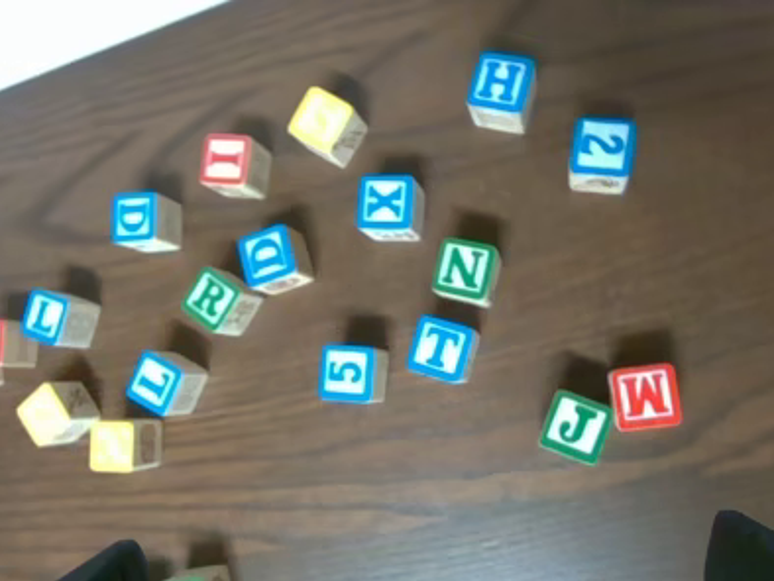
From the camera's view, would pushing the yellow cube seen at column 327, row 126 on its right side make it slide toward the blue cube seen at column 444, row 340?

No.

Tap the yellow cube seen at column 327, row 126 on its side farthest from the blue cube seen at column 444, row 340. Does it scoot right or left as the camera sees it?

Right.

Rotate this image 180 degrees: would the yellow cube seen at column 327, row 126 then appear lower than the blue cube seen at column 444, row 340?

Yes.

If you crop this photo a little at a time from the bottom edge, which of the blue cube seen at column 444, row 340 or the yellow cube seen at column 327, row 126 gets cut off first?

The blue cube.

